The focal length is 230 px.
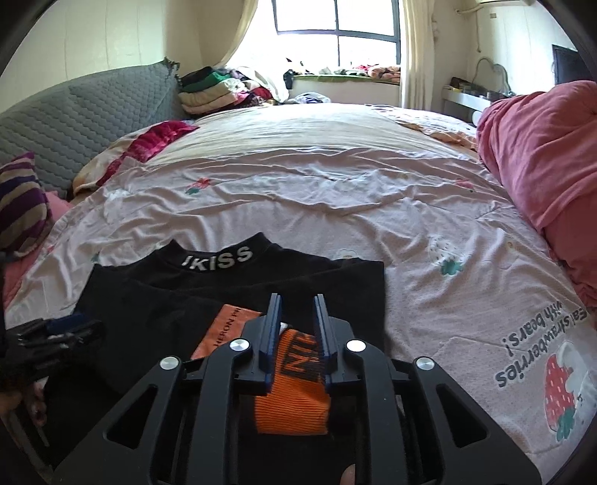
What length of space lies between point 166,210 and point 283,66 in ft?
8.440

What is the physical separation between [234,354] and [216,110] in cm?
191.0

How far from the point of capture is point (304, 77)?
2136 mm

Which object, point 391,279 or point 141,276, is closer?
point 391,279

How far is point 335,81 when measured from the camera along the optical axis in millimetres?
2133

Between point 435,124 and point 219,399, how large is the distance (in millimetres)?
1289

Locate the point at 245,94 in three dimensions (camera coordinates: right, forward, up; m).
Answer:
(-0.419, 1.548, 1.224)

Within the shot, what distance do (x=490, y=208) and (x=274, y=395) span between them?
0.489m

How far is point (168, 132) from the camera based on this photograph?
0.876m

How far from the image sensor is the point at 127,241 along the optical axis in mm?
335

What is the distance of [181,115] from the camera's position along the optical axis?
1449 millimetres

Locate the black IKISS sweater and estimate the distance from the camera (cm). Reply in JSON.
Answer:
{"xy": [231, 299], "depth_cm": 23.0}

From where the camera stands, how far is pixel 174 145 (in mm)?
842

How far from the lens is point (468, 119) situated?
1.894 m

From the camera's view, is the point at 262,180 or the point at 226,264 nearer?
the point at 226,264

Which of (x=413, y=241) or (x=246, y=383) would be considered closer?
(x=246, y=383)

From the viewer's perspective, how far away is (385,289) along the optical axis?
0.726ft

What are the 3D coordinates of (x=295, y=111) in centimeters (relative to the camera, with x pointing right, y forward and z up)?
(-0.7, 113.2, 75.0)

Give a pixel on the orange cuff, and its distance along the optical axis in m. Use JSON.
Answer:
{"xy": [295, 392], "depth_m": 0.144}
